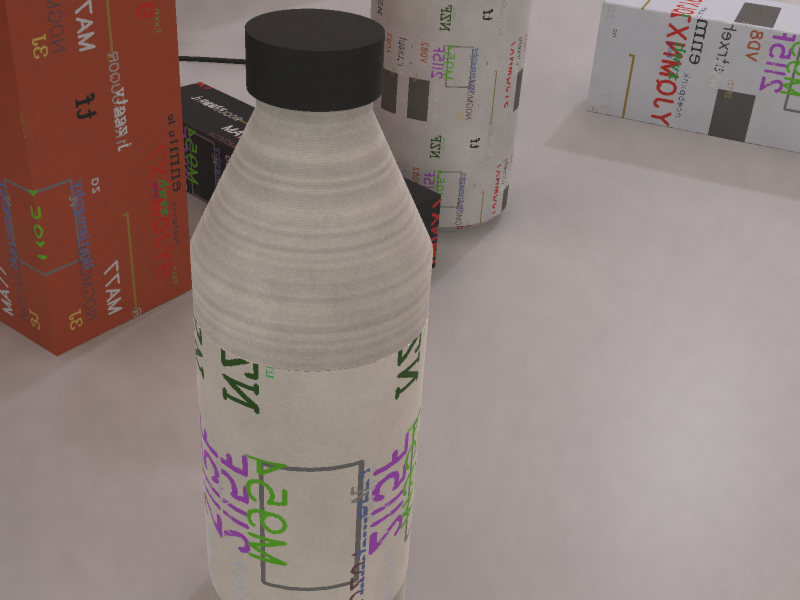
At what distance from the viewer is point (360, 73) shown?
0.213 m

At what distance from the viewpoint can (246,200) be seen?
0.734 feet

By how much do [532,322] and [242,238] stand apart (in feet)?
0.791

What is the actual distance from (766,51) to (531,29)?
0.249 metres

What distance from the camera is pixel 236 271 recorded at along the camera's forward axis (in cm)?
22.5

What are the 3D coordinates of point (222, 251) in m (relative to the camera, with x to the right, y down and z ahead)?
(-0.039, -0.011, 0.227)

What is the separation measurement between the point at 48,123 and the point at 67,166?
0.019 meters

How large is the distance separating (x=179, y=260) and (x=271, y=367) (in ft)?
0.723

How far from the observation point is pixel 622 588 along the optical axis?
0.317 meters

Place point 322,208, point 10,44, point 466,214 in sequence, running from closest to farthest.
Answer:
point 322,208 < point 10,44 < point 466,214

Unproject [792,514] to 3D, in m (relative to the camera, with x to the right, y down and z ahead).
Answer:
(0.134, 0.073, 0.350)

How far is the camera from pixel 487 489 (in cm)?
35.2

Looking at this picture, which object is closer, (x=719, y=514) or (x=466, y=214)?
(x=719, y=514)

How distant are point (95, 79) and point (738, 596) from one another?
28.0 cm

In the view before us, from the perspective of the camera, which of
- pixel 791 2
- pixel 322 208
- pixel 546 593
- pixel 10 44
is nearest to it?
pixel 322 208

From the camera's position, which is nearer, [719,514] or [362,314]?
[362,314]

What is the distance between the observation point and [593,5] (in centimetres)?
89.0

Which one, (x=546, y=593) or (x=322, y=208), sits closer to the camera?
(x=322, y=208)

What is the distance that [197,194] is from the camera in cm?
52.7

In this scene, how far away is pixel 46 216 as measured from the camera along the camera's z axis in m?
0.375

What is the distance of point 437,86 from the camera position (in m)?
0.467

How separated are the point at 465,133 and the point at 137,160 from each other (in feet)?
0.516

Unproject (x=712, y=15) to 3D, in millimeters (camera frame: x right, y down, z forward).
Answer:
(189, -172, 619)
